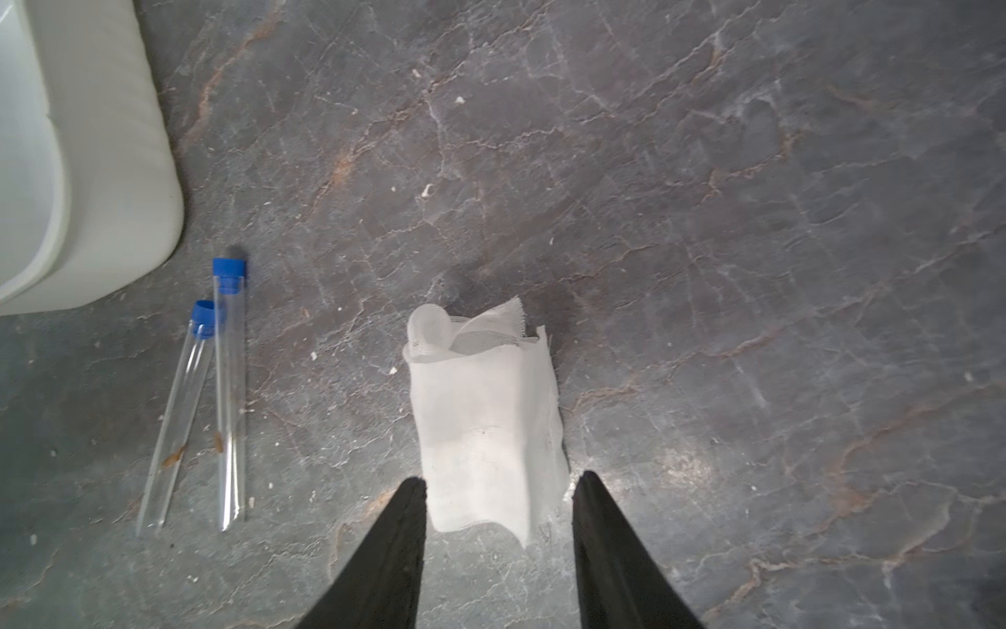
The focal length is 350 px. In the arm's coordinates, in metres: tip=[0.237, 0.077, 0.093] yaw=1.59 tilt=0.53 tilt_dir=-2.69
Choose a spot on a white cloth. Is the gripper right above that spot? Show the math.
White cloth: at (480, 370)
Going straight down, the gripper lands at: (528, 436)
Gap right in the image: about -0.019 m
Gap up in the image: about 0.026 m
Image right, in the arm's axes = (cos(yaw), sin(yaw)) = (cos(1.59), sin(1.59)) = (-0.019, 1.000)
Image up, in the arm's axes = (-sin(yaw), cos(yaw)) = (-1.000, -0.019)
Move = gap right * image right + gap up * image up = -0.019 * (-0.019, 1.000) + 0.026 * (-1.000, -0.019) = (-0.026, -0.019) m
Target = tip + move = (0.237, 0.077) + (-0.026, -0.019) = (0.211, 0.058) m
Length of the move = sqrt((-0.026)^2 + (-0.019)^2) = 0.032 m
Lined up (within 0.02 m)? 0.032 >= 0.02, so no
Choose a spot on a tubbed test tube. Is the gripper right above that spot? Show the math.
Tubbed test tube: at (197, 350)
Going straight down, the gripper lands at: (528, 436)
Gap right in the image: about -0.227 m
Gap up in the image: about 0.022 m
Image right, in the arm's axes = (cos(yaw), sin(yaw)) = (cos(1.59), sin(1.59)) = (-0.019, 1.000)
Image up, in the arm's axes = (-sin(yaw), cos(yaw)) = (-1.000, -0.019)
Move = gap right * image right + gap up * image up = -0.227 * (-0.019, 1.000) + 0.022 * (-1.000, -0.019) = (-0.018, -0.227) m
Target = tip + move = (0.237, 0.077) + (-0.018, -0.227) = (0.219, -0.150) m
Length of the move = sqrt((-0.018)^2 + (-0.227)^2) = 0.228 m
Lined up (within 0.02 m)? 0.228 >= 0.02, so no
